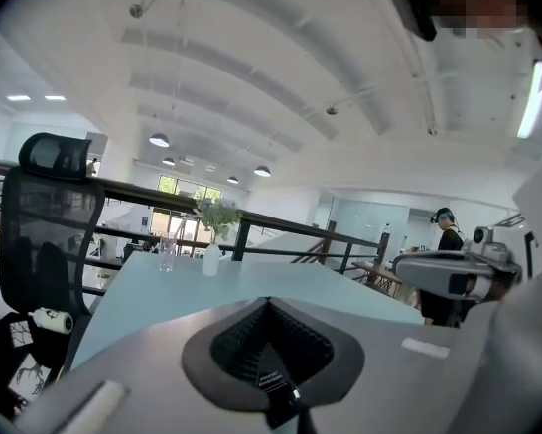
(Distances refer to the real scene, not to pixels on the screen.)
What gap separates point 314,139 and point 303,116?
1111mm

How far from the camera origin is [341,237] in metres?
1.479

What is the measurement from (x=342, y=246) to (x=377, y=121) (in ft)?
11.685

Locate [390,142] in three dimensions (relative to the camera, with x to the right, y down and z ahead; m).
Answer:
(2.746, -1.731, 2.731)

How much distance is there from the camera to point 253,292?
0.488 m

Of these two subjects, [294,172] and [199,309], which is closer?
[199,309]

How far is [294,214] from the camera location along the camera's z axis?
195.85 inches

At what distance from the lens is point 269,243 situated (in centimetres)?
262.4

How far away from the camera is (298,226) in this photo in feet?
3.575

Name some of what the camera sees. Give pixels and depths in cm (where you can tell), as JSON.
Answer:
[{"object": "person", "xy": [447, 230]}, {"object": "plant", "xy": [212, 253], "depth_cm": 52.1}, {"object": "glass", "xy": [166, 253]}]

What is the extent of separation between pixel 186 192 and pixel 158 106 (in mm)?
3482

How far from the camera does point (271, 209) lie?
5.618 meters

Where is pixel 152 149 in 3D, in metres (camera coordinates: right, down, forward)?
(-4.671, -2.734, 4.706)

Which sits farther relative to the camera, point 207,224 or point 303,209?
point 303,209

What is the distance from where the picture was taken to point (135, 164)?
472.1cm

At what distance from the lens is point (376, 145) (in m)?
3.001

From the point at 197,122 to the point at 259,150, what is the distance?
8.100 ft

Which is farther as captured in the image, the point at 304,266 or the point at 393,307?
the point at 304,266
